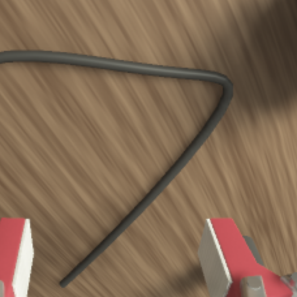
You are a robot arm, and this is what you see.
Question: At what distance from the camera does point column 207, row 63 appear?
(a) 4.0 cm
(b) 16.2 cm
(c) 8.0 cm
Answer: (b)

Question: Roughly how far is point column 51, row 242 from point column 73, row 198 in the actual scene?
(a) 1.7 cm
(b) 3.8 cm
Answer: (b)

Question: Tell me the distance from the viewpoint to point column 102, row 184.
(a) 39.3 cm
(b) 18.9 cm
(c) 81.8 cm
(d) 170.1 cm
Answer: (b)

